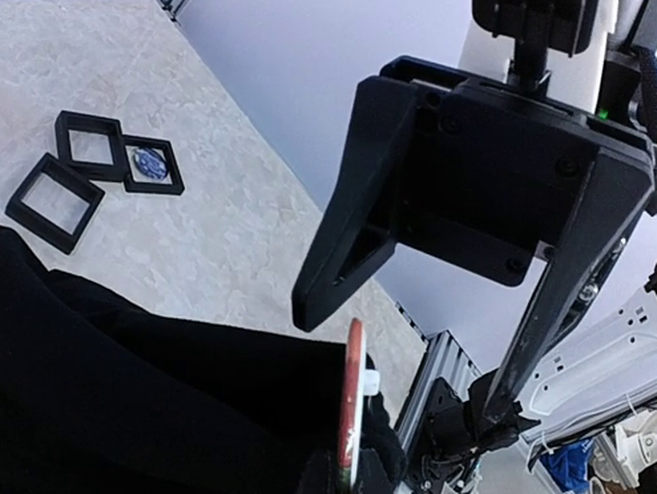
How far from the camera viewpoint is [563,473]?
0.742 meters

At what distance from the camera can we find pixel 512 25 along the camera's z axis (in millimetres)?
116

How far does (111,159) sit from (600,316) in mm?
694

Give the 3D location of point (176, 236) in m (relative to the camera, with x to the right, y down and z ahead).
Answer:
(-0.155, -0.010, 0.458)

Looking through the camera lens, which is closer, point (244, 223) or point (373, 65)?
point (244, 223)

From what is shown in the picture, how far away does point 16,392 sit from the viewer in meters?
0.205

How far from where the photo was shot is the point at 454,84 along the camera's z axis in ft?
0.500

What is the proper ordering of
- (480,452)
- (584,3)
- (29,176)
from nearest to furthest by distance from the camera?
(584,3)
(29,176)
(480,452)

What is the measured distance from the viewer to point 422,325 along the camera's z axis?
0.763 m

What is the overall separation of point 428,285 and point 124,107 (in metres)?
0.519

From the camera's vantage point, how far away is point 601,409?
0.677m

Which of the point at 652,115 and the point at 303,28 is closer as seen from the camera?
the point at 652,115

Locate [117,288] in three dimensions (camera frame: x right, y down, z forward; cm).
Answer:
(-18.3, 3.7, 37.7)

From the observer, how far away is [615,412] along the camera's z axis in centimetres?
66.5

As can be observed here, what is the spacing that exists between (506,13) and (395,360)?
547 mm

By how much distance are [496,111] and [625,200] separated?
0.152ft

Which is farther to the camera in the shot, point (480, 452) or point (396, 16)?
point (396, 16)

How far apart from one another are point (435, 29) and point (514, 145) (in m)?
0.523

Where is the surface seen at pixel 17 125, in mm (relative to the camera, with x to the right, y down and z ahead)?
(-298, -113, 368)

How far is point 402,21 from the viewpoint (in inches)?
23.18

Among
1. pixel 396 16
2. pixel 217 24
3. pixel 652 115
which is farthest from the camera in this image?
pixel 217 24

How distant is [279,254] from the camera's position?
0.559 meters
